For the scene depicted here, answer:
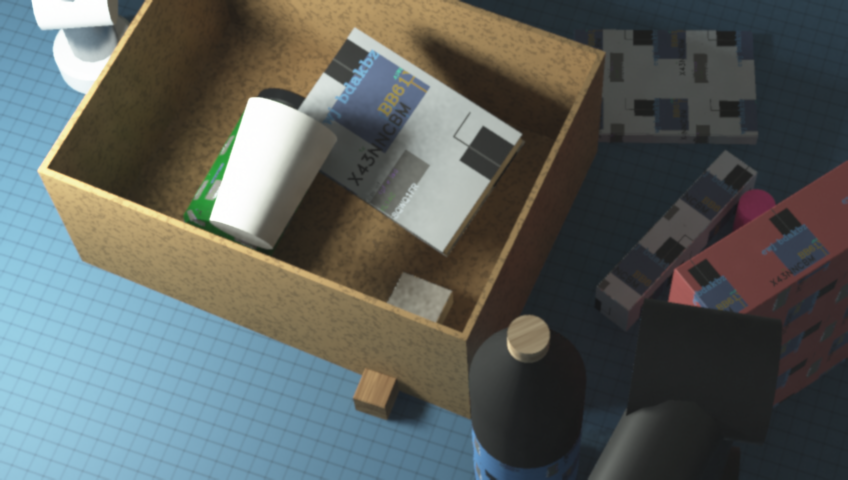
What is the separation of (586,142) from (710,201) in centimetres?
12.5

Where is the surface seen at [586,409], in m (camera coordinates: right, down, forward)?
(0.144, 0.150, 1.517)

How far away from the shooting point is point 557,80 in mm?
1551

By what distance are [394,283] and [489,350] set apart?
1.068ft

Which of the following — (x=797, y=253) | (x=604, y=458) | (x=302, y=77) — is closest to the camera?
(x=604, y=458)

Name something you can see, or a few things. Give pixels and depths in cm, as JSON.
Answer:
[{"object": "block", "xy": [376, 394], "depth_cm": 150.0}, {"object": "book", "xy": [408, 141], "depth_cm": 150.7}]

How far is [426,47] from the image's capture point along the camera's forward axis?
1601 mm

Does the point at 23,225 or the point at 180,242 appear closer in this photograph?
the point at 180,242

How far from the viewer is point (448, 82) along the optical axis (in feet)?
5.376

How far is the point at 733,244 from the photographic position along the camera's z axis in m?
1.268

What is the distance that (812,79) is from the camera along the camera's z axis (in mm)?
1665

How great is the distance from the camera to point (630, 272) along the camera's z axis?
1527 mm

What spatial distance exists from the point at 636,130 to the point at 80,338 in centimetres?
55.7

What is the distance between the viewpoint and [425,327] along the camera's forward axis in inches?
54.30

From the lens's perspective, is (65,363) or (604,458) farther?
(65,363)

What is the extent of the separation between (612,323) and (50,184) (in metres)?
0.515

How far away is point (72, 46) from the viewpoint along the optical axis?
165.5 cm

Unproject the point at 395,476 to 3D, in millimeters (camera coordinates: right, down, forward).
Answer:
(-25, 207, 1496)
